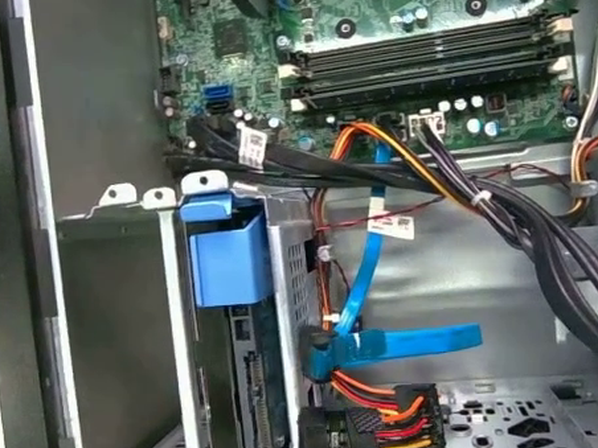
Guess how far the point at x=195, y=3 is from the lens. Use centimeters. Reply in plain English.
The point at x=195, y=3 has a depth from the camera of 33.2 centimeters.

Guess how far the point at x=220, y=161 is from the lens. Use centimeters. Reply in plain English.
The point at x=220, y=161 has a depth from the camera of 27.2 centimeters.

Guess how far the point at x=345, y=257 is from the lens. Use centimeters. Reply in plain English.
The point at x=345, y=257 has a depth from the camera of 33.2 centimeters.

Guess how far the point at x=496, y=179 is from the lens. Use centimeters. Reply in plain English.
The point at x=496, y=179 has a depth from the camera of 30.5 centimeters.

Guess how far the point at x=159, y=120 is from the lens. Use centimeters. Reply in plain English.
The point at x=159, y=120 has a depth from the camera of 32.5 centimeters.

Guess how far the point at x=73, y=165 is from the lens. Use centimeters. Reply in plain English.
The point at x=73, y=165 has a depth from the camera of 21.7 centimeters.

